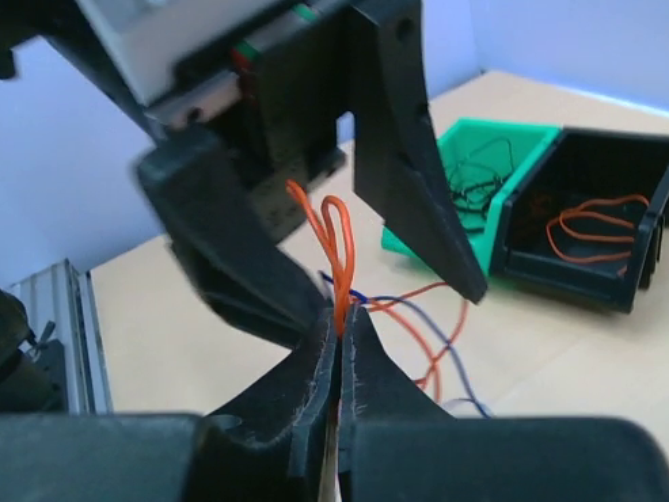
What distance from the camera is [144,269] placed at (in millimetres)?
704

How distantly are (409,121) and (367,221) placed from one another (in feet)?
1.488

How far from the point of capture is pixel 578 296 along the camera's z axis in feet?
1.382

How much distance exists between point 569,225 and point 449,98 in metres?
0.398

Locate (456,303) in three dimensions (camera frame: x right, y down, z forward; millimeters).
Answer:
(113, 48, 491)

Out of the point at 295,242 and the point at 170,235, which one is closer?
the point at 170,235

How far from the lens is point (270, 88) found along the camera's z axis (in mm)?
163

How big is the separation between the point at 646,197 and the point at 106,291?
0.631 meters

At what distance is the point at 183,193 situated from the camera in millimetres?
143

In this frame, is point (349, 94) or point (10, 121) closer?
point (349, 94)

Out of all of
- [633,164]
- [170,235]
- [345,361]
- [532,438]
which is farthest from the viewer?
[633,164]

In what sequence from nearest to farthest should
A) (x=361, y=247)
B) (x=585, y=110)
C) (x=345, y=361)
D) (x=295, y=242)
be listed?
(x=345, y=361) < (x=361, y=247) < (x=295, y=242) < (x=585, y=110)

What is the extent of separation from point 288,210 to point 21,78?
1.978ft

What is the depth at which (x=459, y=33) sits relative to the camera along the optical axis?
900mm

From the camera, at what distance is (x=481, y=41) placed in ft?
2.953

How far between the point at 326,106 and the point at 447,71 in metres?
0.805

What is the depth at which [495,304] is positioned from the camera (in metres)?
0.475

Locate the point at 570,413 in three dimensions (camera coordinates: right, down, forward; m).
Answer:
(0.169, 0.116, 0.373)

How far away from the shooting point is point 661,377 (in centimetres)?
37.2

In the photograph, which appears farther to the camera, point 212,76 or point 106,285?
point 106,285

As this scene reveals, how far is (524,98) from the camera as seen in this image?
0.776 meters

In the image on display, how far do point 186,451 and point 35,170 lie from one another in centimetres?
78.9

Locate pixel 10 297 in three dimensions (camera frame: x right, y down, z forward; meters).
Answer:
(-0.289, 0.042, 0.490)
